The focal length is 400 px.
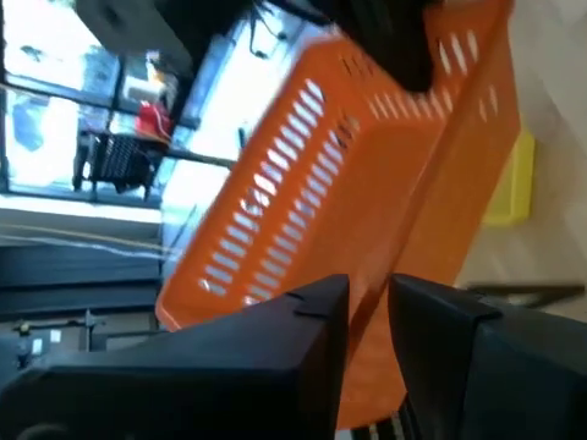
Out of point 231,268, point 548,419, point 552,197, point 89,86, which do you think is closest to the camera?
point 548,419

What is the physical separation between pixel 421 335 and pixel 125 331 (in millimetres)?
3807

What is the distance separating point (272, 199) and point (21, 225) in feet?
13.430

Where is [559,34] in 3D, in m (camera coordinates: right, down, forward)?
(0.310, -0.217, 0.431)

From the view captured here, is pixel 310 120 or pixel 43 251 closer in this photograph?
pixel 310 120

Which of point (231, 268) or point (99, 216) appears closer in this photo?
point (231, 268)

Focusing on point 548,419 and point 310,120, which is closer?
point 548,419

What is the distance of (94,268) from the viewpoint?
3710 millimetres

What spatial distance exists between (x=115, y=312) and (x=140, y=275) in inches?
14.81

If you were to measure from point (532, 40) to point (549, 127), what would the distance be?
12.1 centimetres

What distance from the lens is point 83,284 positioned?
3615 millimetres

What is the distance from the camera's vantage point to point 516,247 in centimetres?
44.9

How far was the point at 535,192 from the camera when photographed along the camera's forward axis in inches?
17.19

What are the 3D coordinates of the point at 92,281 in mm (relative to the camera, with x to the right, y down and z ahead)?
(-1747, 542, 3638)

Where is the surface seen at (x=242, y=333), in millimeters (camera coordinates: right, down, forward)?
(-7, 15, 55)

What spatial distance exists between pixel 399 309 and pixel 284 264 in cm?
17.5

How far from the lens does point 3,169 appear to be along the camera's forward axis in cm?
346.6

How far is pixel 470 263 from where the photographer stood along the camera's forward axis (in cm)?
50.5

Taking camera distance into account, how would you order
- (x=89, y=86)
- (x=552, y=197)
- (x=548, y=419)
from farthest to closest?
(x=89, y=86) → (x=552, y=197) → (x=548, y=419)

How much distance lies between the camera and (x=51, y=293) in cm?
351.5

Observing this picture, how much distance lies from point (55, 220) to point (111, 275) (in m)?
0.677

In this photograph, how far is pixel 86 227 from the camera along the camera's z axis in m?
3.733

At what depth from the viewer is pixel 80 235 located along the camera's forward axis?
147.41 inches
